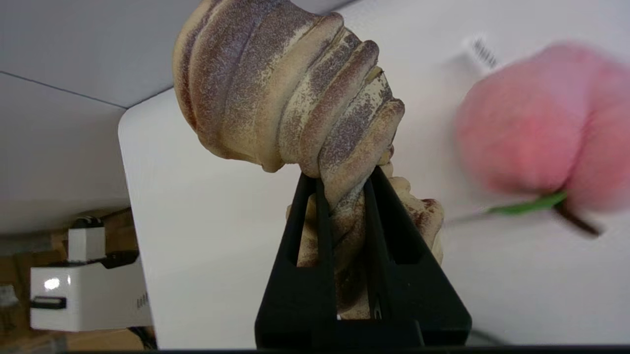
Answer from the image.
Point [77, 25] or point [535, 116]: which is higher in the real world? point [77, 25]
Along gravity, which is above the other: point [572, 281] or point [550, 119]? point [550, 119]
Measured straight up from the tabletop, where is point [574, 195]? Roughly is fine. 0.07m
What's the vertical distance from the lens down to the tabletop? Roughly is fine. 0.30m
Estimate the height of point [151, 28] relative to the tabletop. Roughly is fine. 0.09m
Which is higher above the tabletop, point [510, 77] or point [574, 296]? point [510, 77]
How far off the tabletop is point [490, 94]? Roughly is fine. 0.07m
